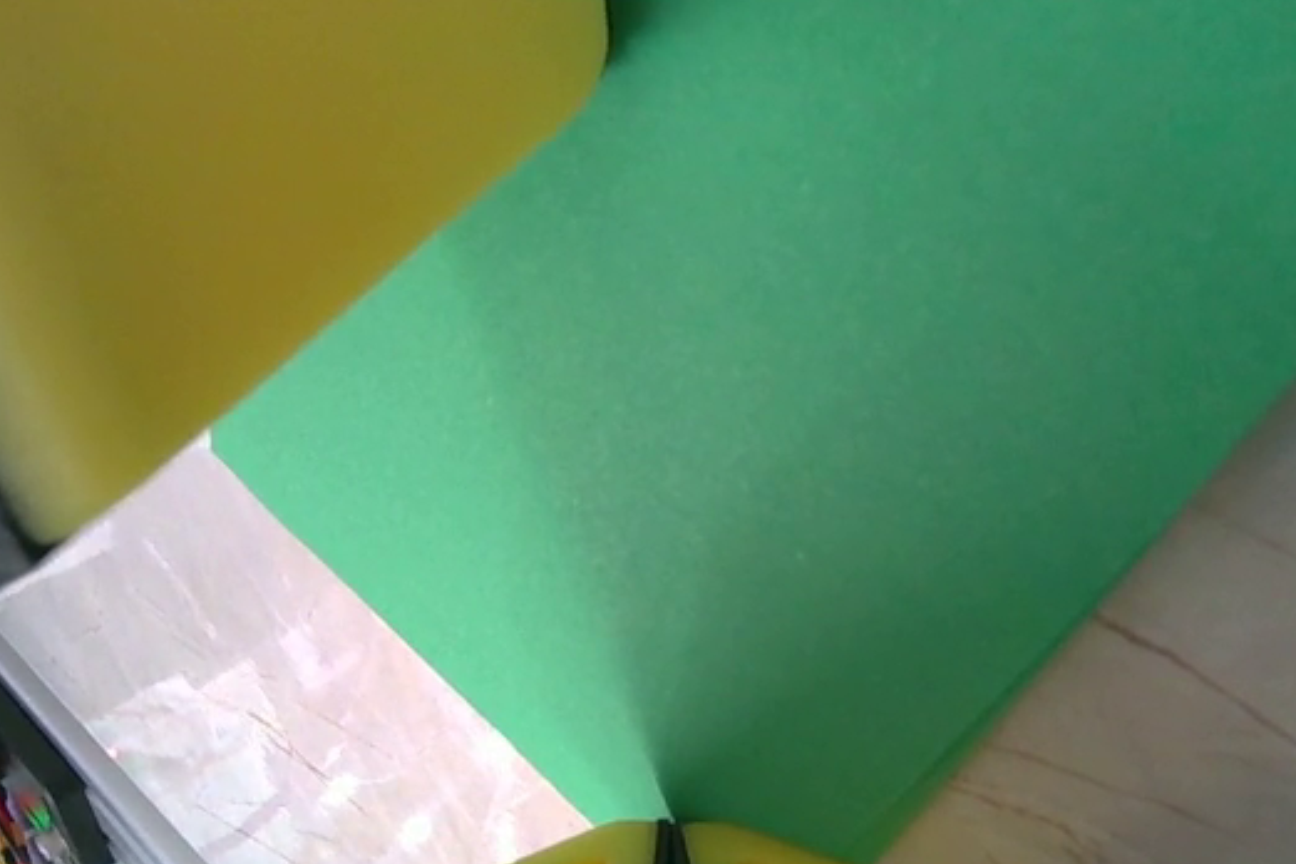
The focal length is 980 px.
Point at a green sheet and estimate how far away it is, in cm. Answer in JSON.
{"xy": [738, 450], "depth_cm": 6.6}
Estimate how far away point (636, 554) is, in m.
0.078
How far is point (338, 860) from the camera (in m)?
0.171
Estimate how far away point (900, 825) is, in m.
0.073
